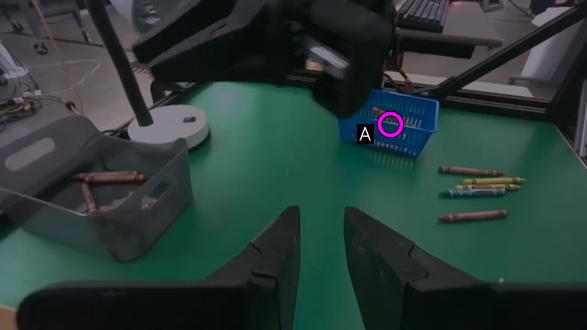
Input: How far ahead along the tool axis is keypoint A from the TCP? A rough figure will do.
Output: 13 inches
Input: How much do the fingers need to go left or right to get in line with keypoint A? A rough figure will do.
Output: 5 inches right
